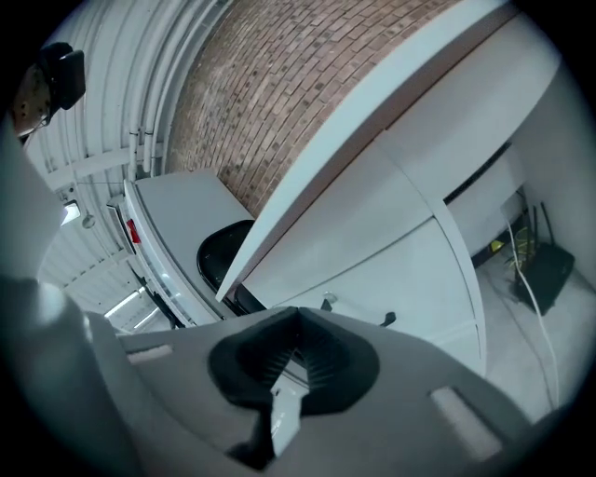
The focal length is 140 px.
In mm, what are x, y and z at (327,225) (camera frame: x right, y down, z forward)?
(28, -11, 137)

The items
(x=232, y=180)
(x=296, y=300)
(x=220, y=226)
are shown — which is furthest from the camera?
(x=232, y=180)

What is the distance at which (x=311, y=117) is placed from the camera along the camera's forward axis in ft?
1.77

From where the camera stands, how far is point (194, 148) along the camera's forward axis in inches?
37.03

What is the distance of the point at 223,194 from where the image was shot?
31.08 inches

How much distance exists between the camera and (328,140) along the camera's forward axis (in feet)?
0.17

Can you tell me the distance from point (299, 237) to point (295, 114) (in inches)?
28.44

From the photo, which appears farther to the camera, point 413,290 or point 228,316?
point 228,316

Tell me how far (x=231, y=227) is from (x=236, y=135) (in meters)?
0.61

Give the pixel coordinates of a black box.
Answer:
(546, 271)

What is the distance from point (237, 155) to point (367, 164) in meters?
0.96

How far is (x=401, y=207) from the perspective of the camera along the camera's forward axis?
10.0 cm

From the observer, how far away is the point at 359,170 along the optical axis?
0.336 feet

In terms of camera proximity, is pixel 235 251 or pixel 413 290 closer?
pixel 413 290

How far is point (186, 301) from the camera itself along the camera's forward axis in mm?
471

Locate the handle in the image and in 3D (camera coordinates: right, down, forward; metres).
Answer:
(388, 320), at (0.115, 0.107, 0.147)

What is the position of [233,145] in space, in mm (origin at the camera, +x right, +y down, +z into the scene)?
(-425, -596, 774)

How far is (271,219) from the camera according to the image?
0.09 meters

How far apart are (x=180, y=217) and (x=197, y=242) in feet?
0.53
